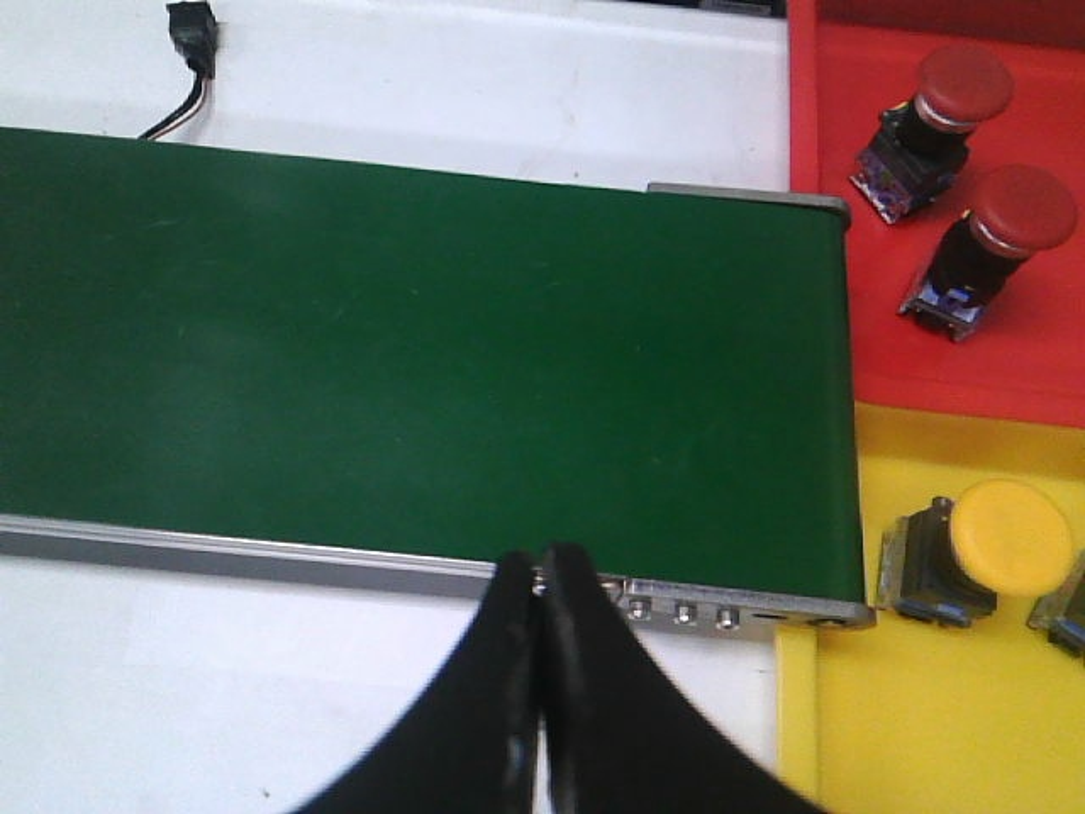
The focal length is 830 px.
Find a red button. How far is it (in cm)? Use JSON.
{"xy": [967, 83], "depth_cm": 33.6}
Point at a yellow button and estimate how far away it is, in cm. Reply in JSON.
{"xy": [1007, 533], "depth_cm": 26.3}
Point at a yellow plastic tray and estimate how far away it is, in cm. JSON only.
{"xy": [909, 716], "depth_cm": 31.2}
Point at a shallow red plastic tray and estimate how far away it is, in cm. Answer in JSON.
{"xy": [1019, 368], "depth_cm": 37.0}
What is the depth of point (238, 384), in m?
0.287
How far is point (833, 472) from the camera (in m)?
0.280
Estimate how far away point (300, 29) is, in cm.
44.2
